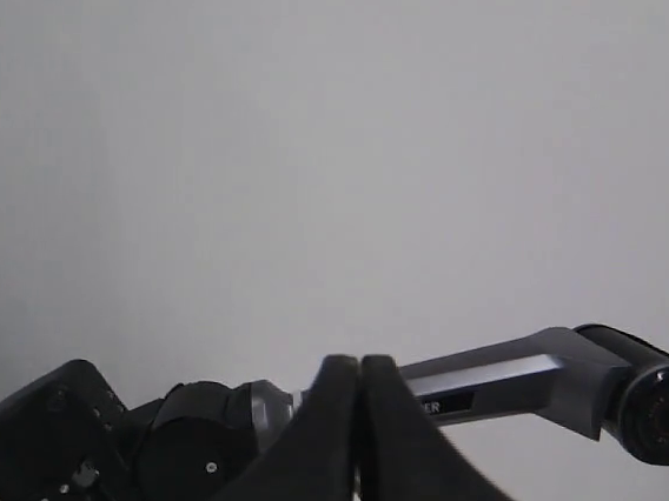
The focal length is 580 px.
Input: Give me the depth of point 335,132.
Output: 62.2 centimetres.
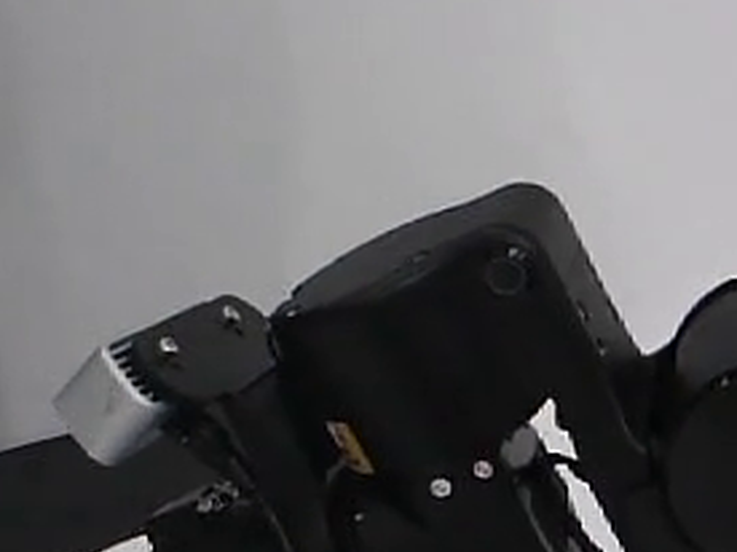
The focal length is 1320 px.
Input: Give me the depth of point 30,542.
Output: 55.8 centimetres.
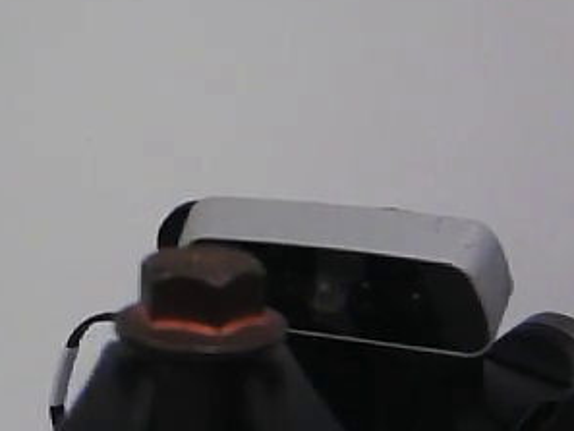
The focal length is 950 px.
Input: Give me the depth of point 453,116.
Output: 67.9 centimetres.
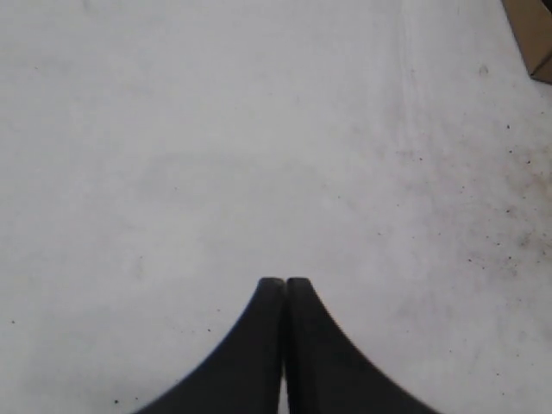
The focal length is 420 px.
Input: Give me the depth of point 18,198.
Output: 18.1 centimetres.
